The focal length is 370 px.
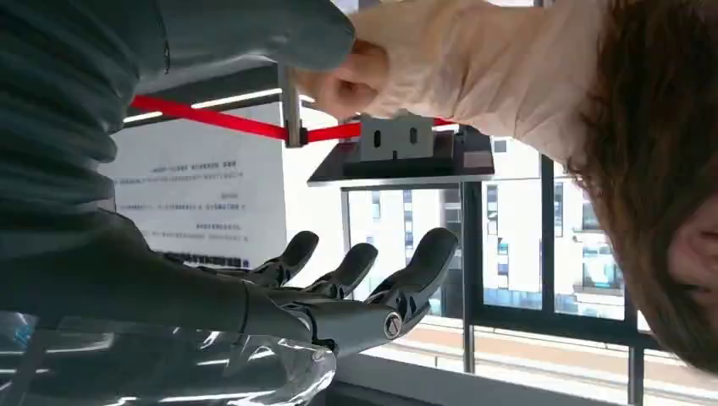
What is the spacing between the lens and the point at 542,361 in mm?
3096

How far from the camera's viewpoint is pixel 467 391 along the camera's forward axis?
2969mm

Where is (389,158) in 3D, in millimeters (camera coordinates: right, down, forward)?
(79, -128, 999)

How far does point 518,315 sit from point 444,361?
0.838 meters

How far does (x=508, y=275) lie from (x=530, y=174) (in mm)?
881

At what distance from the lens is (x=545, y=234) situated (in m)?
3.016

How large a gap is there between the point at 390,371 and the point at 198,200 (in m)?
2.409

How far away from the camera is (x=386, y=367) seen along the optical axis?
11.057ft

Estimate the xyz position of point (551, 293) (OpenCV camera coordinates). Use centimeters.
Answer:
(156.5, 71.5, 297.3)

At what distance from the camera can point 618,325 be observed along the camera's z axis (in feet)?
8.748

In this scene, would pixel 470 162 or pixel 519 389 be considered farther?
pixel 519 389

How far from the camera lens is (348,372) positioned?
11.659ft

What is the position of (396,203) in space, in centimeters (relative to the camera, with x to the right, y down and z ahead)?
(35.2, -2.1, 351.4)

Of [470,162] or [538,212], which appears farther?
[538,212]

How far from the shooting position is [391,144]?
3.286 ft

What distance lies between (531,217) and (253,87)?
2683mm

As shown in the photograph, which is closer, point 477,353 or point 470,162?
point 470,162

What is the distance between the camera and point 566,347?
3017 mm

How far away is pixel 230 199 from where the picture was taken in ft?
10.877

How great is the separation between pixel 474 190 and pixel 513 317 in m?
1.122

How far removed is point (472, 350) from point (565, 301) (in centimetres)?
90.9
